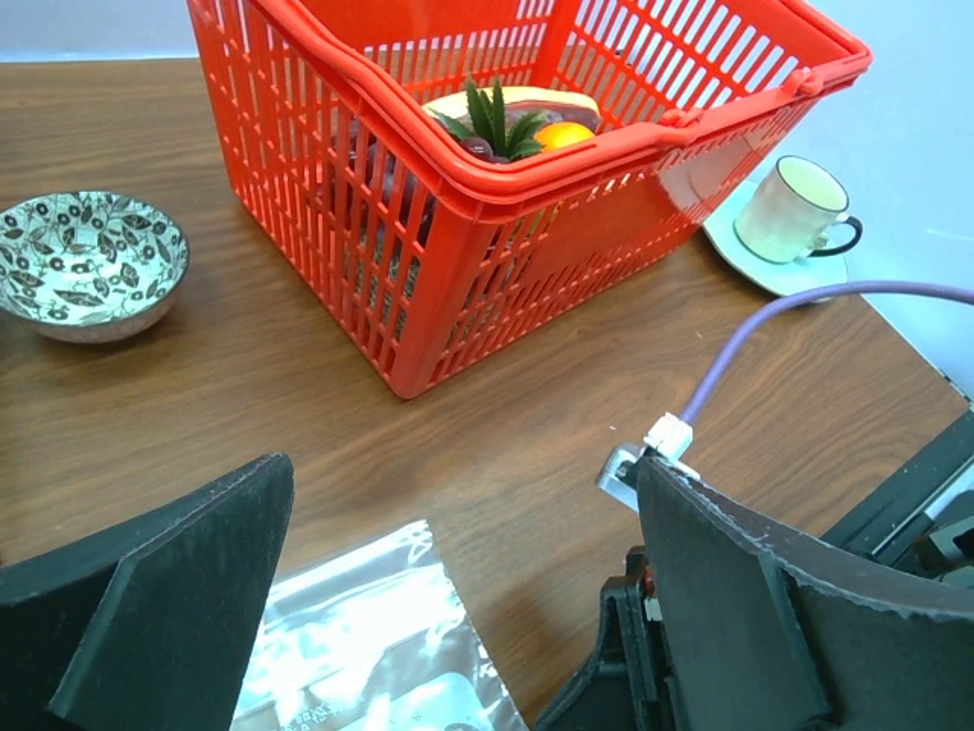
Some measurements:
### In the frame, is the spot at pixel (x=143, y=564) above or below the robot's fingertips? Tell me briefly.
The spot at pixel (x=143, y=564) appears below the robot's fingertips in the frame.

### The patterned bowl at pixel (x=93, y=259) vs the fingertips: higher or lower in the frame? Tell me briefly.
In the frame, the patterned bowl at pixel (x=93, y=259) appears higher than the fingertips.

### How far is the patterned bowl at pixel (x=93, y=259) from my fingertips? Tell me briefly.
Close to 0.402 meters.

